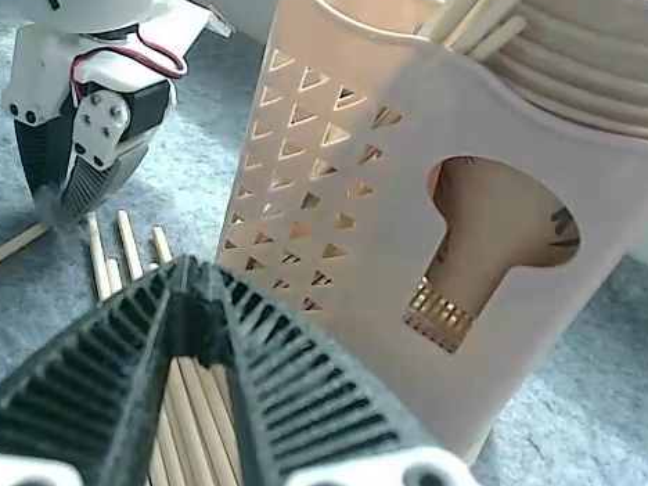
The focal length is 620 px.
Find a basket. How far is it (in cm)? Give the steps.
Location: (362, 183)
Edges: (255, 98), (577, 312)
Span in pixels = √((577 - 255)² + (312 - 98)²) = 387 px
True span ≈ 13.4 cm
Distance = focal length · true span / span in pixels = 620 · 13.4 / 387 = 21.5 cm
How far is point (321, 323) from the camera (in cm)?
26.4
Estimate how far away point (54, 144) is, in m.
0.285
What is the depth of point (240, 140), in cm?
43.9
